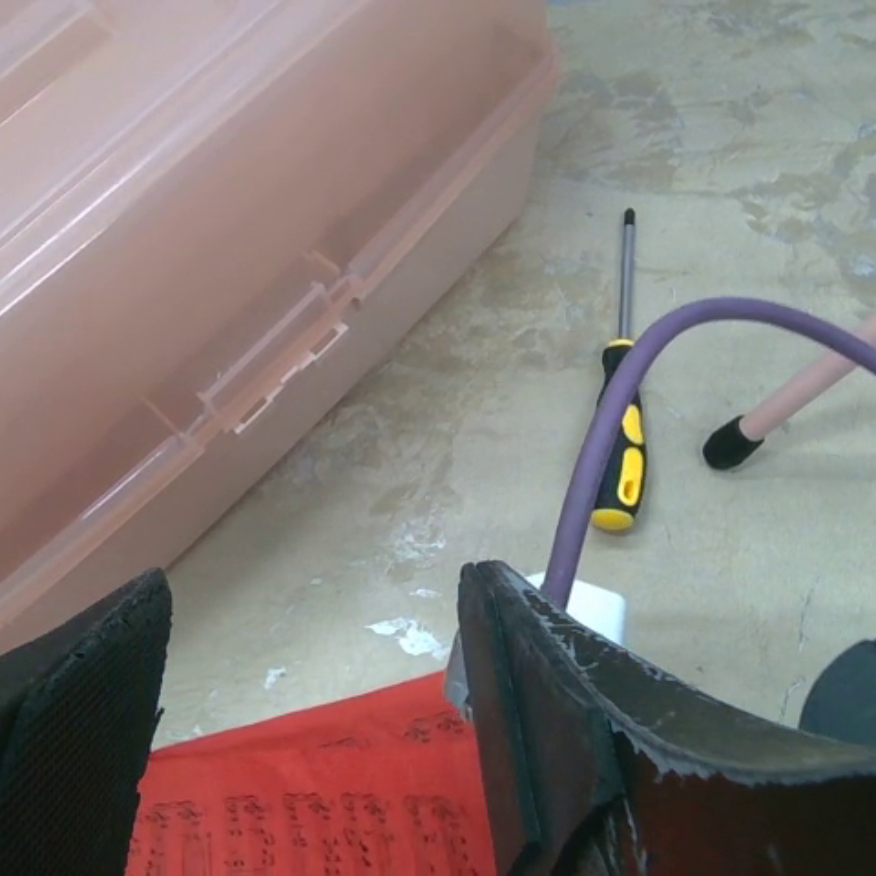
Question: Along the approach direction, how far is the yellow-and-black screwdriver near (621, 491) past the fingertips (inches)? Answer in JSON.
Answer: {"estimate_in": 5.9}

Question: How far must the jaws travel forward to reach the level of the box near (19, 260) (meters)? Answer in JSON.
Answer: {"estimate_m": 0.133}

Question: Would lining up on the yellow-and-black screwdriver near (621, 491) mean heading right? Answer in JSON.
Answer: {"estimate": true}

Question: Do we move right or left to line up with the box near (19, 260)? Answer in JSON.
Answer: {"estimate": "left"}

